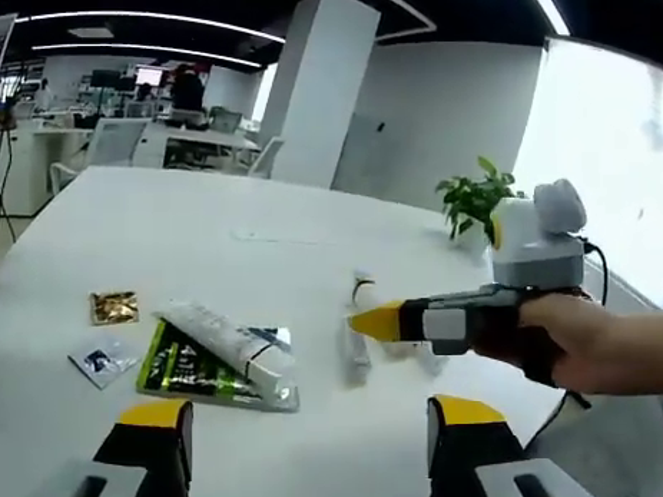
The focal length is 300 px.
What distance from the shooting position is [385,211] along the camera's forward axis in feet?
4.162

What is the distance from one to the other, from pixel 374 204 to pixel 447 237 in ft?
1.173

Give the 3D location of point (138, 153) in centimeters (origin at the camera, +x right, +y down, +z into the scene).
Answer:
(-141.4, -72.4, 183.9)

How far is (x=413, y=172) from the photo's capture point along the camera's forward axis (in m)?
3.254

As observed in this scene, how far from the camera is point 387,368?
1.184 ft

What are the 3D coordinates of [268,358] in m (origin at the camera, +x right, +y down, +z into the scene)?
(-0.060, 0.106, 0.275)

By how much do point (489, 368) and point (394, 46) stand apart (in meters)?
4.364

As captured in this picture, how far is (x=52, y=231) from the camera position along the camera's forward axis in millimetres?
383

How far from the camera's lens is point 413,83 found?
3248 mm

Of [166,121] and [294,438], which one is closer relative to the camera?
[294,438]

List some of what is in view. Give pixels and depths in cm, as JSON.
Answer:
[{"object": "white table", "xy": [135, 235], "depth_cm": 47.2}, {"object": "small pale sachet", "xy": [102, 361], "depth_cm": 22.4}, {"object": "potted plant", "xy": [474, 201], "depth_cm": 99.7}, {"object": "green packet", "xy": [189, 367], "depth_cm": 26.4}, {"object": "white tube", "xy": [229, 338], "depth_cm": 28.7}, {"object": "small gold sachet", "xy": [113, 305], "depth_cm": 30.0}]

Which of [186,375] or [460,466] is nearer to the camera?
[460,466]

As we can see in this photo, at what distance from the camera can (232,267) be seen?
48.2 centimetres

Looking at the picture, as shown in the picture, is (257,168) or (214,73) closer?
(257,168)

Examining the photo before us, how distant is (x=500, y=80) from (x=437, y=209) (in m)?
1.537

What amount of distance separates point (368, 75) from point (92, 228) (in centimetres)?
437.6

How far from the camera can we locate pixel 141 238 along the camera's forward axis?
1.552 ft

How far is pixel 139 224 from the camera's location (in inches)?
20.37
